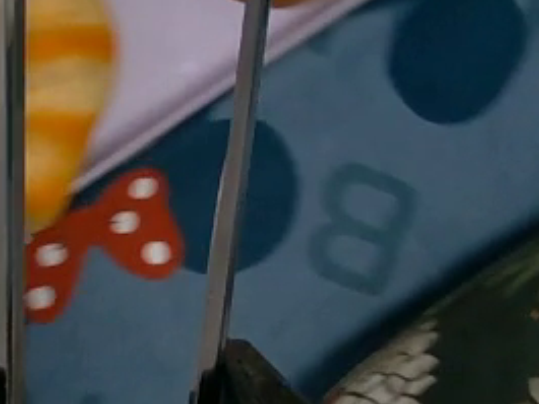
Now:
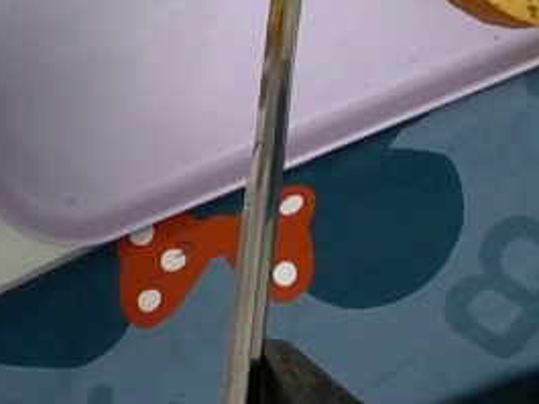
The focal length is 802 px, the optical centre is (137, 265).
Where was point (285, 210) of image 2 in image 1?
[140, 193]
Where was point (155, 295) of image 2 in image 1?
[49, 291]
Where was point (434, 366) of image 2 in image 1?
[316, 314]
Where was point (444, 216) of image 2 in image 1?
[280, 175]
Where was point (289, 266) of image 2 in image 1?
[160, 245]
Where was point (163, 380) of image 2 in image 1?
[73, 372]
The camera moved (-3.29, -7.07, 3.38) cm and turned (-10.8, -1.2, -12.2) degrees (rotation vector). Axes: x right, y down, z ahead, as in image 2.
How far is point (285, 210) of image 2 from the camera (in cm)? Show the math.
In image 1: (140, 193)
Lens distortion: small
Without the rotation = (140, 193) rotated by (10.8, 1.2, 12.2) degrees = (189, 41)
Parallax in y = 41 - 210 = -169 px
Pixels from centre = 41 - 265 = -224 px
Depth = (focal length · move down - pixels from centre · move ahead) / parallax = (802 · (-7.07) - (-224) · 3.38) / (-169) = (-5670.14 - (-757.12)) / (-169) = -4913.02 / (-169) = 29.1 cm
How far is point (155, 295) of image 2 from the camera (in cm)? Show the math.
In image 1: (49, 291)
Lens distortion: small
Without the rotation = (49, 291) rotated by (10.8, 1.2, 12.2) degrees = (77, 122)
Parallax in y = 122 - 295 = -173 px
Pixels from centre = 122 - 265 = -143 px
Depth = (focal length · move down - pixels from centre · move ahead) / parallax = (802 · (-7.07) - (-143) · 3.38) / (-173) = (-5670.14 - (-483.34)) / (-173) = -5186.8 / (-173) = 30.0 cm
